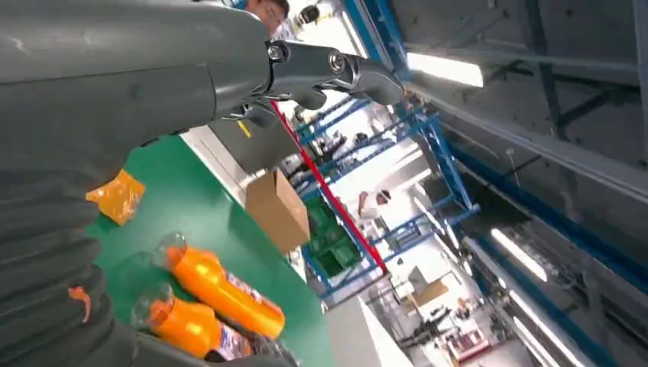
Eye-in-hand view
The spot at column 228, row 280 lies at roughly 56.0 centimetres from the camera.
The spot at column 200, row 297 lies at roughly 53.9 centimetres from the camera.
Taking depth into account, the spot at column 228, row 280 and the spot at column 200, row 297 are 5.1 centimetres apart.
